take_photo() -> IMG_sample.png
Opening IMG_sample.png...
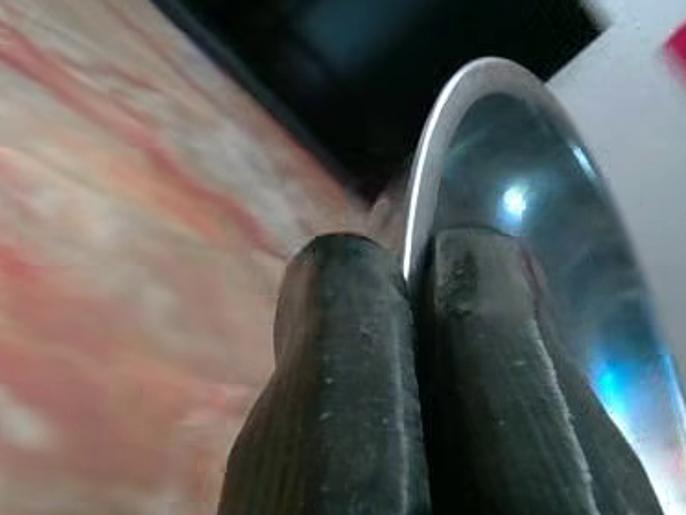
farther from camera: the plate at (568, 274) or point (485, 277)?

the plate at (568, 274)

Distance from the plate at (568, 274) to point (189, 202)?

approx. 33.4 centimetres

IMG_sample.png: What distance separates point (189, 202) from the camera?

approx. 50.0 centimetres

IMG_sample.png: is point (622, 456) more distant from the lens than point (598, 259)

no

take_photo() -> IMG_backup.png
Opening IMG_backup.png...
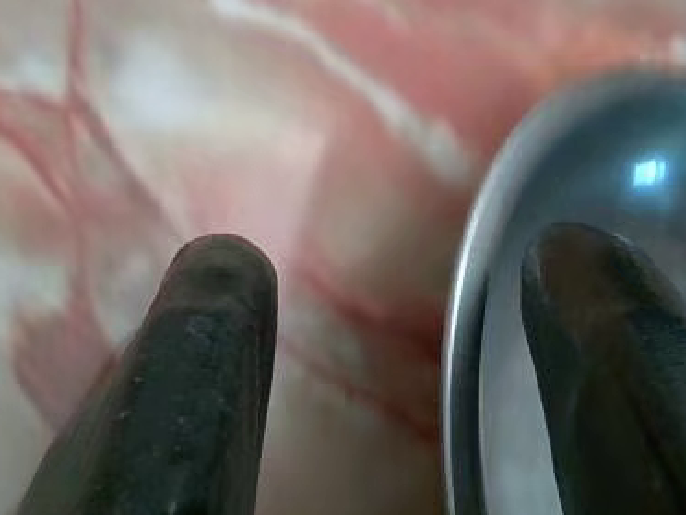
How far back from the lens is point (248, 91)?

approx. 14.8 centimetres

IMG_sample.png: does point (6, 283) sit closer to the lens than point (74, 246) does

yes

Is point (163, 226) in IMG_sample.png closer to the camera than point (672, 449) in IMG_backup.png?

no

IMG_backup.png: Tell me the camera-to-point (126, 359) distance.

approx. 7.6 centimetres

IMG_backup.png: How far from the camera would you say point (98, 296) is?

approx. 11.5 centimetres

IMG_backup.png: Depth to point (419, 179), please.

approx. 15.8 centimetres

